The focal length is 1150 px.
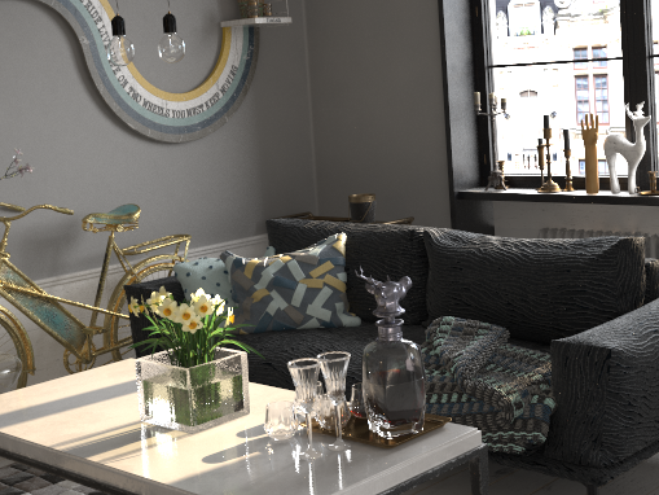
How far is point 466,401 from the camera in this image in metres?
3.61

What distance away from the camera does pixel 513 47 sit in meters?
41.6

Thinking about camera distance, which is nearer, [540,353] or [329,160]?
[540,353]

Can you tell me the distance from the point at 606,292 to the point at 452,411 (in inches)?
29.3

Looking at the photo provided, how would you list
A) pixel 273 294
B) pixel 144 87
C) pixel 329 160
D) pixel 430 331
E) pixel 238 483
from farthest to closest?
1. pixel 329 160
2. pixel 144 87
3. pixel 273 294
4. pixel 430 331
5. pixel 238 483

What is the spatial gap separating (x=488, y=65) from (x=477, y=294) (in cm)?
183

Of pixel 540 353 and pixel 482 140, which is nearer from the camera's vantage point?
pixel 540 353

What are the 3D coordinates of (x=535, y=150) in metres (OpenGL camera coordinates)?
(7.52, 3.53, -41.71)

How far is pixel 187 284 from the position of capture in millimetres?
4781

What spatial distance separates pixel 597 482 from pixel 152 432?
1.28 m

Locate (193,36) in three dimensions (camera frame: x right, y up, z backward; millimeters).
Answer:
(-676, 1044, -5622)

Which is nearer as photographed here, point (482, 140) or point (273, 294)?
point (273, 294)

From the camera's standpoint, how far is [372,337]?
14.3 ft

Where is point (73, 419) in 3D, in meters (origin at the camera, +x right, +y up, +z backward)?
(-0.71, -0.47, -3.22)

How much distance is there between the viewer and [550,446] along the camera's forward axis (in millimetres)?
3519

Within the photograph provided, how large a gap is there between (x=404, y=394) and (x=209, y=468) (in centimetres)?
50

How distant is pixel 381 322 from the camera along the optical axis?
9.47 feet

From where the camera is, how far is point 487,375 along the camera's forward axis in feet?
12.1

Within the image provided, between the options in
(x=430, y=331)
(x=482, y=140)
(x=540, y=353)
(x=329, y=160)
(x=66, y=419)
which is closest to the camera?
(x=66, y=419)

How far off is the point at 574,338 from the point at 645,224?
2.04 meters

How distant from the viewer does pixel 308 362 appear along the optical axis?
2.79 meters

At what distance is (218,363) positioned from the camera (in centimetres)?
305

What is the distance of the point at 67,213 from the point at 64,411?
61.7 inches
